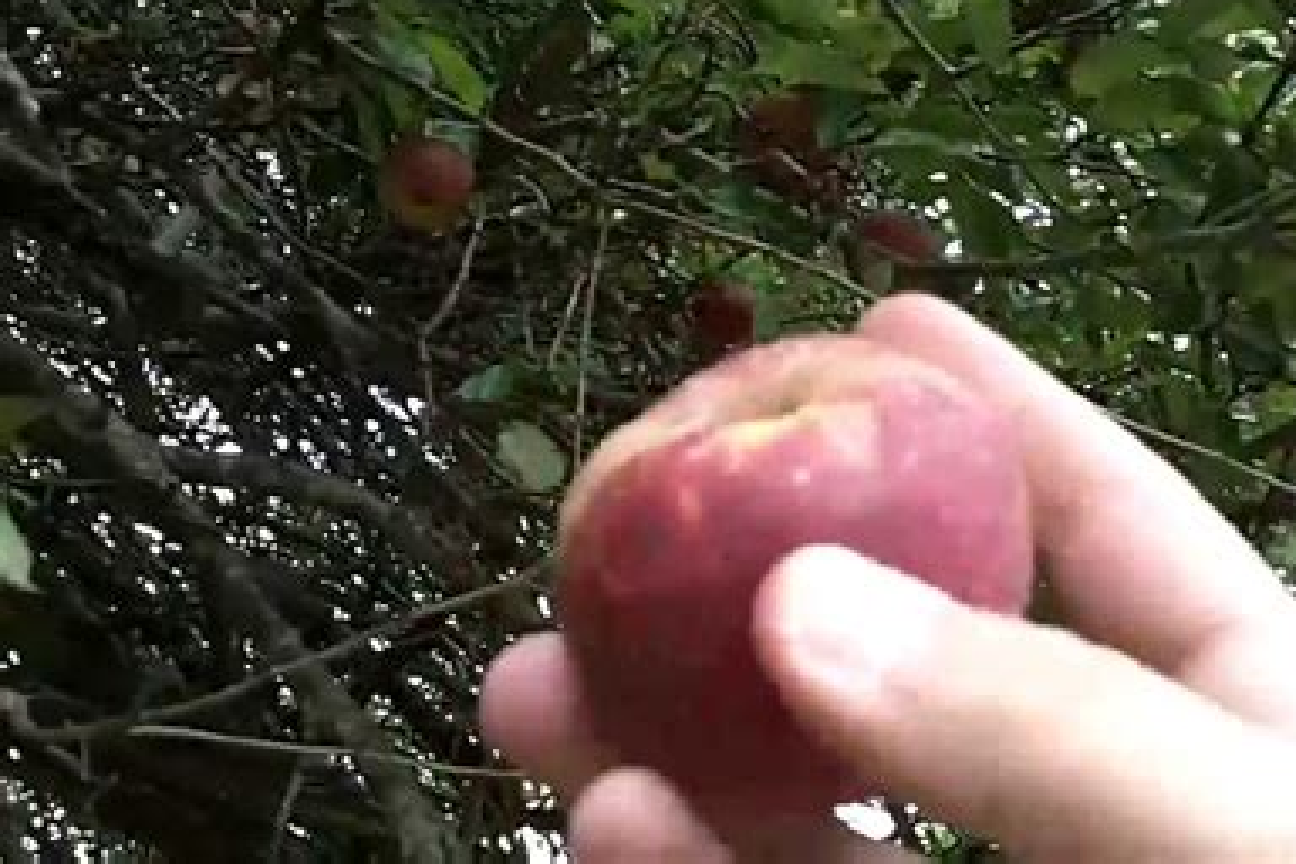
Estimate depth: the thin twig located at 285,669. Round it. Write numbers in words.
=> one hundred ninety centimetres
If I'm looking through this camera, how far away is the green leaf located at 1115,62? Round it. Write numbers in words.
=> two hundred fourteen centimetres
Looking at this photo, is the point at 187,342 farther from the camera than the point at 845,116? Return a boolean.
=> true
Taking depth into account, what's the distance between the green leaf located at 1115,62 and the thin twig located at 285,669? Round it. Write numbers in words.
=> fifty centimetres
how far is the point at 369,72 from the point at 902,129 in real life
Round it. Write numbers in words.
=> twenty-six centimetres
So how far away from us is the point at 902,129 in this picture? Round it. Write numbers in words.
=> two hundred fifteen centimetres
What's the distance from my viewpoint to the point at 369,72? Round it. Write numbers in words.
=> two hundred twenty-two centimetres
